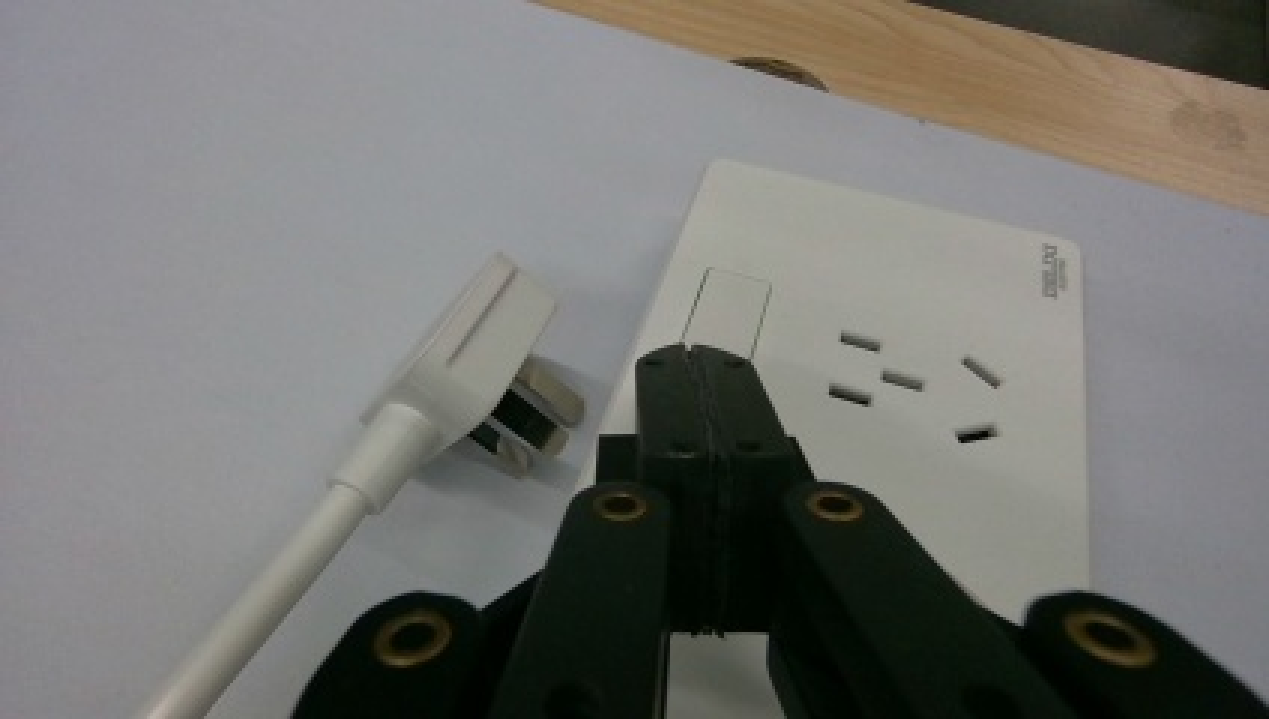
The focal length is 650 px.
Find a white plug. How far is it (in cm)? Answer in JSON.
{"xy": [468, 358], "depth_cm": 11.3}
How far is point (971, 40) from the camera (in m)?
0.252
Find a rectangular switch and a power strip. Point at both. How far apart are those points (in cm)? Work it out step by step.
Rectangular switch: at (734, 310), depth ≈ 13.1 cm
Power strip: at (884, 250), depth ≈ 14.0 cm
Difference across the image ≈ 3.6 cm
Depth difference = 14.0 - 13.1 = 0.9 cm
Straight-line distance = √(difference across the image² + depth difference²) = √(3.6² + 0.9²) = 3.7 cm
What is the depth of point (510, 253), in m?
0.170
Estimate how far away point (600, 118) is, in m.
0.197
